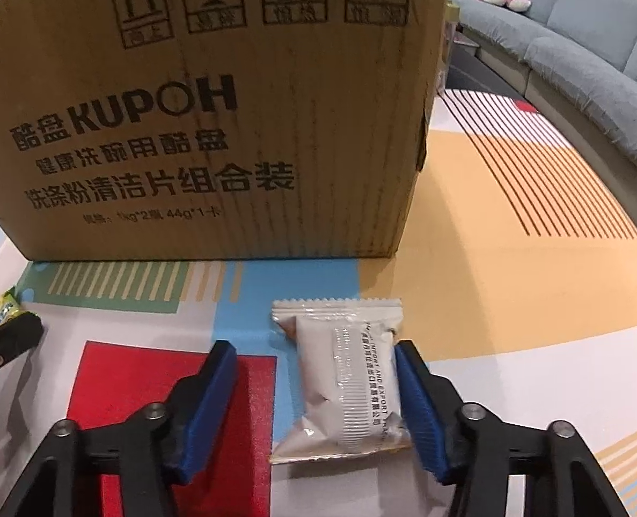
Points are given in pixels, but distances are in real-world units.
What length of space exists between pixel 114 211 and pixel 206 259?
0.169 feet

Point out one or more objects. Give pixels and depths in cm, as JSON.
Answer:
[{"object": "smooth matt white foil packet", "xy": [344, 382], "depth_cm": 10.3}]

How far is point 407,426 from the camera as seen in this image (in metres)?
0.09

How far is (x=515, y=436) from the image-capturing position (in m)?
0.07

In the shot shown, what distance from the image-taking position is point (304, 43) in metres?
0.08

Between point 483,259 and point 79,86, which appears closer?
point 79,86

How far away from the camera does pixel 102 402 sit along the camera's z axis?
114mm

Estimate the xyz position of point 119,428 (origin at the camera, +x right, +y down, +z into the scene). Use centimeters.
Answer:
(-5.5, 4.7, 7.1)

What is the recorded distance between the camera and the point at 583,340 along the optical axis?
0.13 metres

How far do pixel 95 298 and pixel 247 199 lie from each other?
0.347 feet

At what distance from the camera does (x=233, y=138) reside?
0.339 ft

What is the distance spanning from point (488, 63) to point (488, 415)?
1615mm

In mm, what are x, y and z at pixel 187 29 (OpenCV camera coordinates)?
(-37, -65, 72)

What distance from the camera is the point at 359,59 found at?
0.08 metres

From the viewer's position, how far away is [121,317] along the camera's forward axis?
143mm

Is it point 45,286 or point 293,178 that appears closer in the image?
point 293,178

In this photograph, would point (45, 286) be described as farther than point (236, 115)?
Yes
